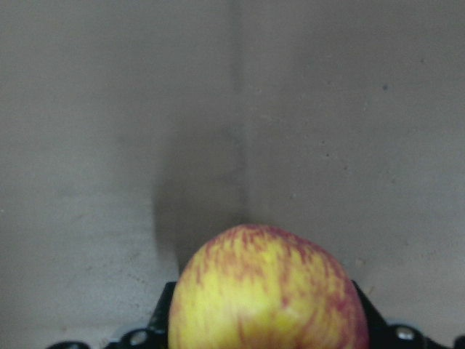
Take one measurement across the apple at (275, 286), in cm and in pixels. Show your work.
True size ≈ 6.5 cm
Edges: (176, 286), (354, 286)
Size in the image = 354 − 176 = 178 px
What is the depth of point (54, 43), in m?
0.138
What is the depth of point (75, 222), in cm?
15.0
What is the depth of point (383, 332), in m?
0.109
